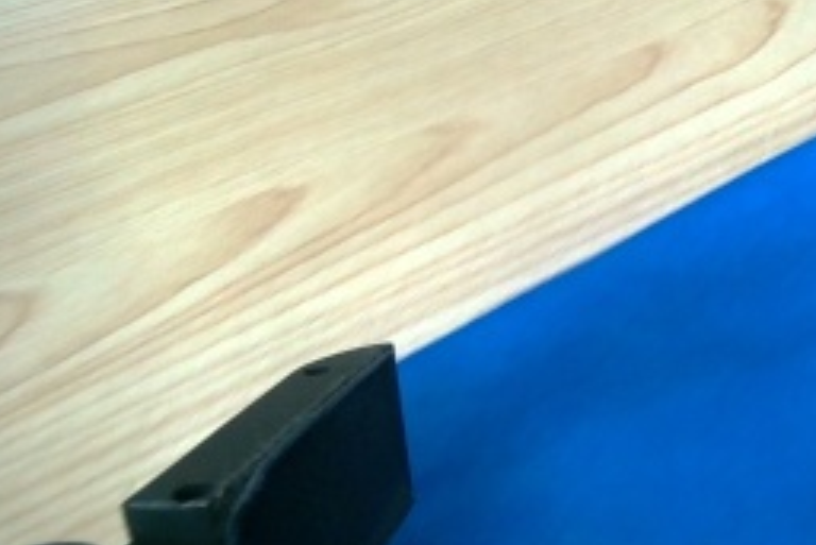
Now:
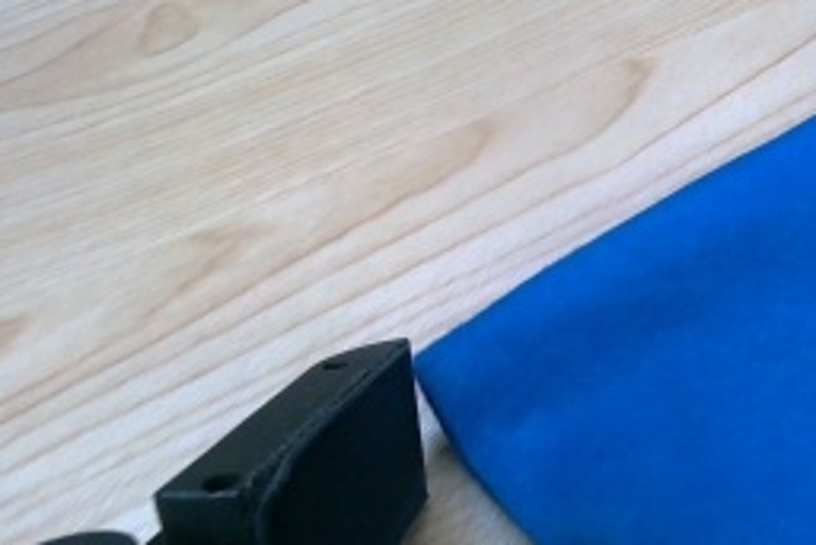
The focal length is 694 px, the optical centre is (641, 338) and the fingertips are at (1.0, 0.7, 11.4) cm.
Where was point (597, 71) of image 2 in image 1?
[743, 8]
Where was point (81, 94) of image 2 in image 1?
[319, 21]
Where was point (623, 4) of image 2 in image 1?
out of view
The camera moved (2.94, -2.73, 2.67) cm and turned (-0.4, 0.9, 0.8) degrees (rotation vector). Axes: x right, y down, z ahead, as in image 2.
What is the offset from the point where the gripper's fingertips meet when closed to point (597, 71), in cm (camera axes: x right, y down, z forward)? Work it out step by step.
In image 1: (743, 8)
Lens distortion: small
With the camera's turn undone = (743, 8) rotated by (0.4, -0.9, -0.8) degrees = (728, 1)
Disparity in x = 728 - 597 = 131 px
Pixels from centre = 728 - 641 = 87 px
Depth = (focal length · move right - pixels from centre · move ahead) / disparity = (694 · 2.94 - 87 · 2.67) / 131 = (2040.36 - 232.29) / 131 = 1808.07 / 131 = 13.8 cm
Right of the camera = (x - centre x) · depth / focal length = (597 - 641) · 13.8 / 694 = -0.9 cm
Down from the camera = (y - centre y) · depth / focal length = (71 - 338) · 13.8 / 694 = -5.3 cm
Offset = (right, down, depth) - fingertips = (-0.9, -5.3, 13.8) - (1.0, 0.7, 11.4) = (-1.9, -6.0, 2.4) cm
Would closing now pinch that exact spot? no
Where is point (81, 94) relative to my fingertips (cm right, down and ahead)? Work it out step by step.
In image 1: (319, 21)
Lens distortion: small
With the camera's turn undone = (319, 21) rotated by (0.4, -0.9, -0.8) degrees = (300, 17)
Disparity in x = 300 - 81 = 219 px
Pixels from centre = 300 - 641 = -341 px
Depth = (focal length · move right - pixels from centre · move ahead) / disparity = (694 · 2.94 - (-341) · 2.67) / 219 = (2040.36 - (-910.47)) / 219 = 2950.83 / 219 = 13.5 cm
Right of the camera = (x - centre x) · depth / focal length = (81 - 641) · 13.5 / 694 = -10.9 cm
Down from the camera = (y - centre y) · depth / focal length = (94 - 338) · 13.5 / 694 = -4.7 cm
Offset = (right, down, depth) - fingertips = (-10.9, -4.7, 13.5) - (1.0, 0.7, 11.4) = (-11.9, -5.4, 2.1) cm
Would closing now pinch that exact spot? no
